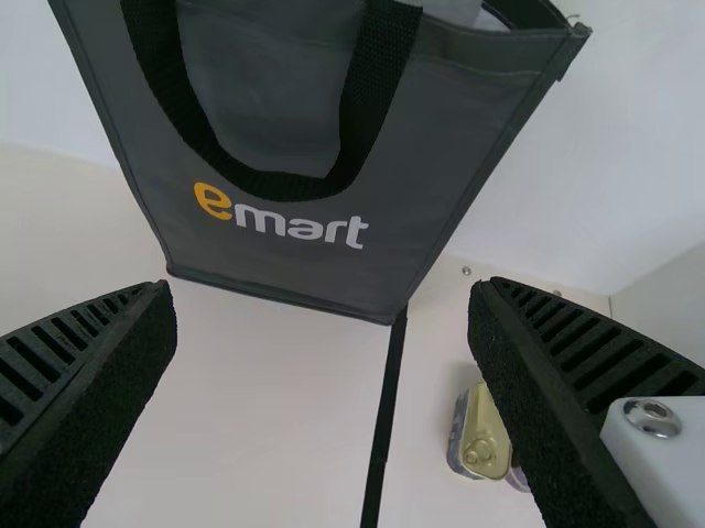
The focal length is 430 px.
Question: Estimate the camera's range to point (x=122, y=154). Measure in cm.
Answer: About 35.3 cm

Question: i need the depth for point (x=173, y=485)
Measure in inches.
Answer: About 17.0 in

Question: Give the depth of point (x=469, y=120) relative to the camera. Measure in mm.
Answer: About 255 mm

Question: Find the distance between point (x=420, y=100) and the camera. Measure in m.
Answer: About 0.242 m

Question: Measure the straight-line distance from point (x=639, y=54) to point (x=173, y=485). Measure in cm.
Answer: About 57.6 cm

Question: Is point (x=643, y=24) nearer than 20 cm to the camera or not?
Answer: No

